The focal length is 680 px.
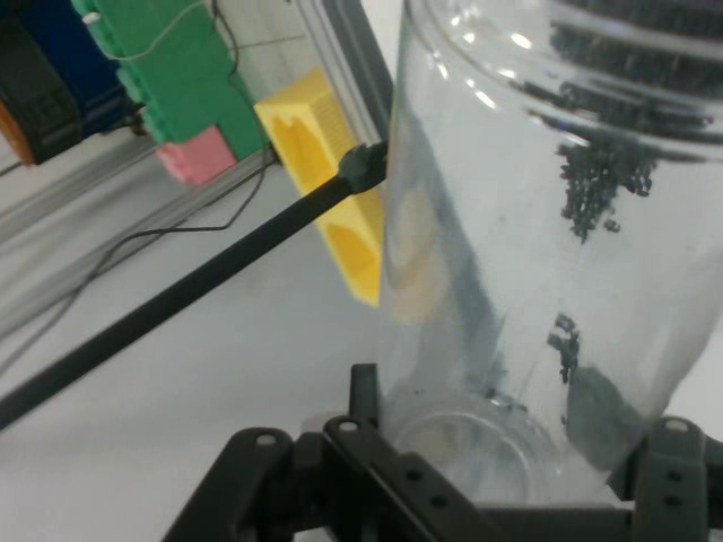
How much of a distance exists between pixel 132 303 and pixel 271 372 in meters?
0.732

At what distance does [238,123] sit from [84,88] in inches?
23.59

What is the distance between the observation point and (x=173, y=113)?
2.133 meters

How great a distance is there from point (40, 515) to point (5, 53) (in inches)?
67.20

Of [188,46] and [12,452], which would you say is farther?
[188,46]

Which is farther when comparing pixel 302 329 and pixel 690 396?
pixel 302 329

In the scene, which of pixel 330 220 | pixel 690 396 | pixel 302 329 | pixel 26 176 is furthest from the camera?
pixel 26 176

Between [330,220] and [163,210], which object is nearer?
[330,220]

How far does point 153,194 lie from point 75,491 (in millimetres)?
1463

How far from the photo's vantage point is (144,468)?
3.896 feet

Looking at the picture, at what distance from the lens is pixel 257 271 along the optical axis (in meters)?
1.621

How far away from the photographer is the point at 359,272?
3.009 feet

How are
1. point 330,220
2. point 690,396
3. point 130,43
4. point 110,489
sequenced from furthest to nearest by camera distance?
point 130,43, point 110,489, point 330,220, point 690,396

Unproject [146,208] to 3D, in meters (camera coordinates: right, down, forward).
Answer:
(-0.747, -0.216, 2.375)

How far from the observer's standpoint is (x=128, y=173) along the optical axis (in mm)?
2947

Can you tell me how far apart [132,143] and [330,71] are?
294.0 cm

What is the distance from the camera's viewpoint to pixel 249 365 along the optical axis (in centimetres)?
130.9

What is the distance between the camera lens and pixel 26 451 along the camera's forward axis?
4.539ft

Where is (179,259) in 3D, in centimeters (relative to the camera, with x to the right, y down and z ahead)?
(-52.3, -3.3, 195.7)

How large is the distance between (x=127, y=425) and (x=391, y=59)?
1.038m

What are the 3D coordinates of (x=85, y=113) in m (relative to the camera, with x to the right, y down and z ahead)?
(-0.987, -0.562, 2.460)

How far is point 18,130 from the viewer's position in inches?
91.11

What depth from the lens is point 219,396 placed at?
1.267m
